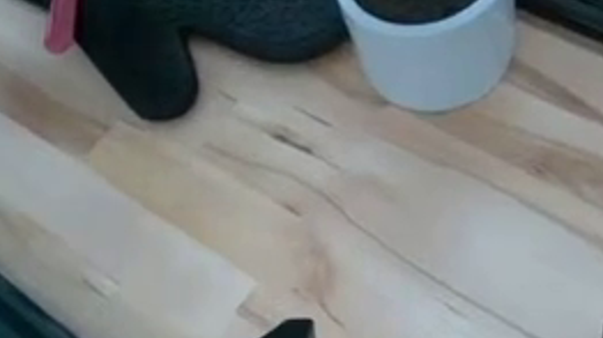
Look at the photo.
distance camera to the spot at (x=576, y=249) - 0.379 meters
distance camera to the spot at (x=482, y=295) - 0.381 meters
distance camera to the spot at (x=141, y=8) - 0.521 meters
